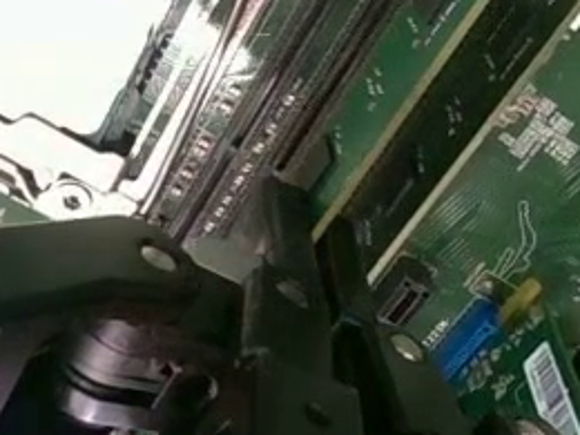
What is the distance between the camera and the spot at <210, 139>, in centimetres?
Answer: 18.5
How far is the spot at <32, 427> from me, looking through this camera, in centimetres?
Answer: 10.1
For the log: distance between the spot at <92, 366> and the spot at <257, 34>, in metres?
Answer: 0.088
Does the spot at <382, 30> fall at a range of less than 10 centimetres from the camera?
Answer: No
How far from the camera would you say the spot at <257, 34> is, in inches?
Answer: 6.9
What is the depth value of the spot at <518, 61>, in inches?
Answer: 6.0
